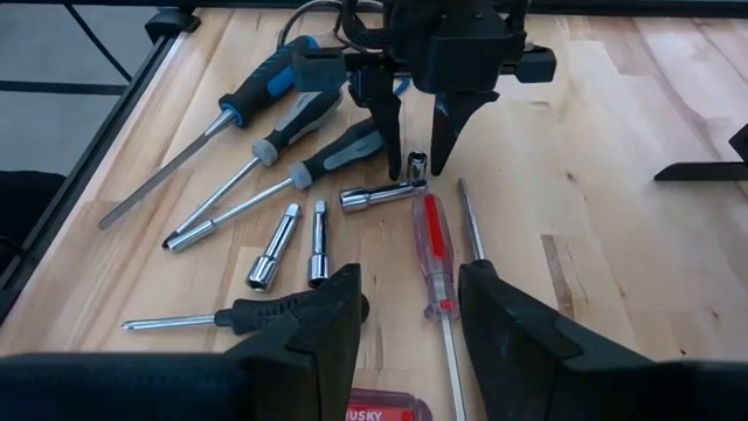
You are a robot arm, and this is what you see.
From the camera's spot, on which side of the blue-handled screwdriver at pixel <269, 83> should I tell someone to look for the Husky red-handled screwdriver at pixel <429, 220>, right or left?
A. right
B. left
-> A
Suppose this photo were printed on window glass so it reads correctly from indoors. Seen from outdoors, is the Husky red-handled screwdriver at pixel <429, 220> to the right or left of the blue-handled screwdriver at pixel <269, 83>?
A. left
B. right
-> A
